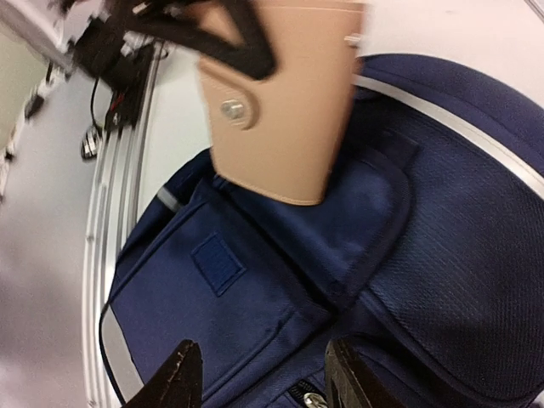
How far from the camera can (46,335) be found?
361 millimetres

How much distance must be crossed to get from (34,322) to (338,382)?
55.3cm

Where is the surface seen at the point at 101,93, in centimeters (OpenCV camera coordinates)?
(-33.3, -22.4, 50.1)

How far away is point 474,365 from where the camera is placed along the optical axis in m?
0.098

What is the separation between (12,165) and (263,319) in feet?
2.648

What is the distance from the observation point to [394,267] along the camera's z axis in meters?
0.132

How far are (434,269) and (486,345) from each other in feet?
0.155

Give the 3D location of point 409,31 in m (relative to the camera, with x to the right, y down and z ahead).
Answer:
(0.211, -0.254, 0.343)

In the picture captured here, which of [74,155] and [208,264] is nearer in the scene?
[208,264]

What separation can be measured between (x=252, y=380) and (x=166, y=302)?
0.084m

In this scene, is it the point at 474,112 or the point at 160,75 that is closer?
the point at 474,112

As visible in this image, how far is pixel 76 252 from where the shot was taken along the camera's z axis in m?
0.385

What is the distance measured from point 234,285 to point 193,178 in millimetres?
136

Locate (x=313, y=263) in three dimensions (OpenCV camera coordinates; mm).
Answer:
(25, 31, 154)

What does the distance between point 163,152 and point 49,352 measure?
0.384 m

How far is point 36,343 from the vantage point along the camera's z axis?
1.193 ft

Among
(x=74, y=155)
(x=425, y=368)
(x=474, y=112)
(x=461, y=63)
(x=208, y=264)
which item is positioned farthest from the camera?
(x=74, y=155)

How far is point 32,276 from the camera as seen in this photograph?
1.351 ft

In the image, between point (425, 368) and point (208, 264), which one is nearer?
point (425, 368)

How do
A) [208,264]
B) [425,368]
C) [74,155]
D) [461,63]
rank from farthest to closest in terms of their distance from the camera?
1. [74,155]
2. [461,63]
3. [208,264]
4. [425,368]

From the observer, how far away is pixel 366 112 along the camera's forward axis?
6.64 inches

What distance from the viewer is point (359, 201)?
15.1 cm

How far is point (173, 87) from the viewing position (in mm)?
440
